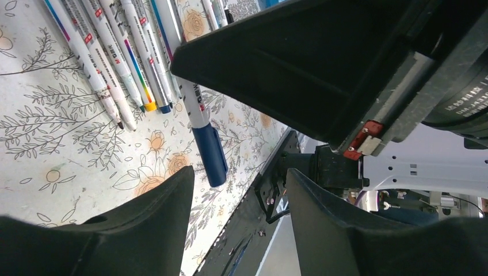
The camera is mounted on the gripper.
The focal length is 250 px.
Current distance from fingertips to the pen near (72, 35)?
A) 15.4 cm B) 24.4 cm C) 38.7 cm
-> A
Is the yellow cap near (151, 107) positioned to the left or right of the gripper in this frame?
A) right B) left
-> B
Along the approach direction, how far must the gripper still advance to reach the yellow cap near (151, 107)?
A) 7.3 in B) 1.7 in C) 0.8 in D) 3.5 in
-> D
